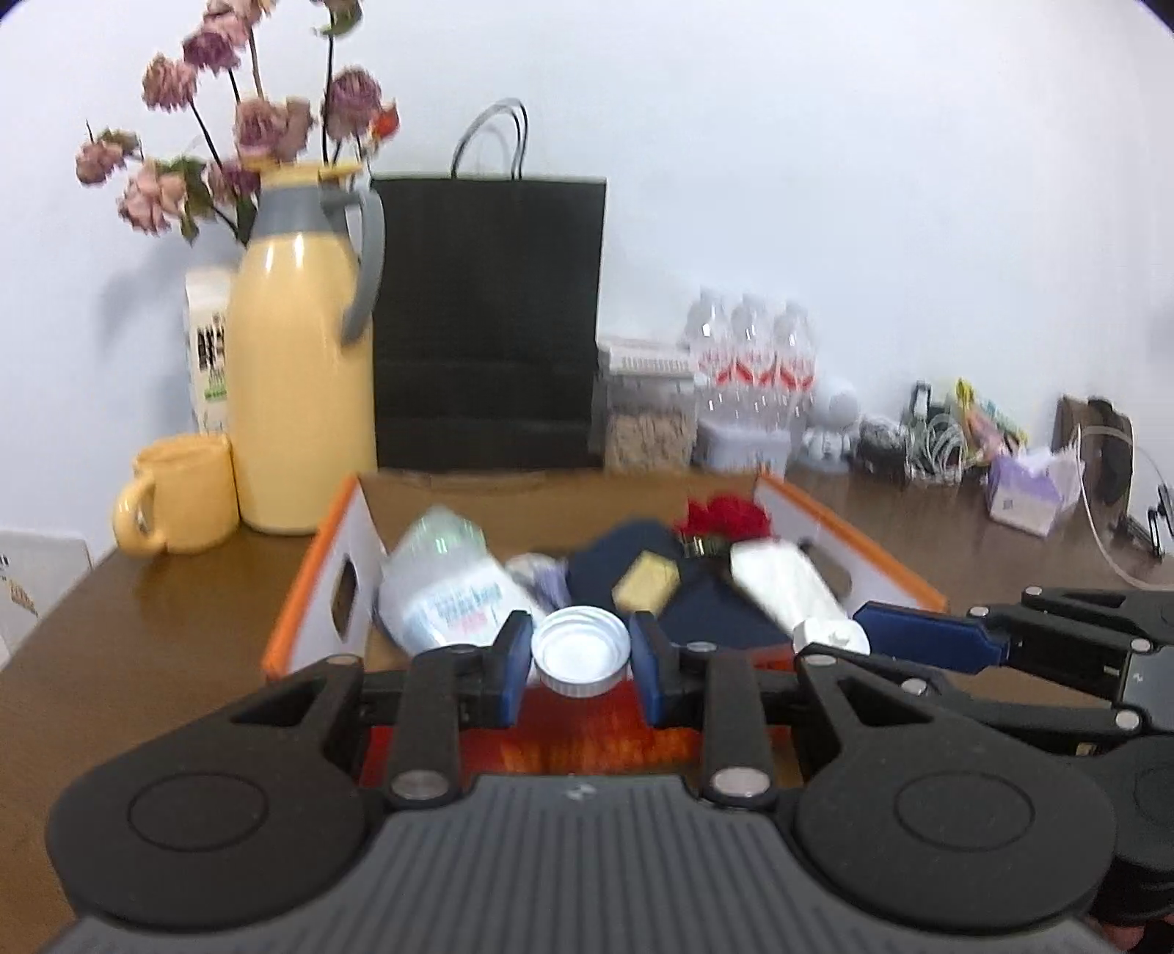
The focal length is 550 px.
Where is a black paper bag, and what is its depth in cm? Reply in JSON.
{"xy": [487, 323], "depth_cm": 54.1}
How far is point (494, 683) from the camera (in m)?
0.10
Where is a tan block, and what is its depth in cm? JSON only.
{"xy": [646, 579], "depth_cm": 28.3}
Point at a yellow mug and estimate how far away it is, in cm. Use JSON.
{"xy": [180, 492], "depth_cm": 36.2}
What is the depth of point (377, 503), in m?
0.38
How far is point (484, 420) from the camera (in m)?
0.57
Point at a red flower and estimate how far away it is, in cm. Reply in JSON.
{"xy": [723, 514], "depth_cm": 30.0}
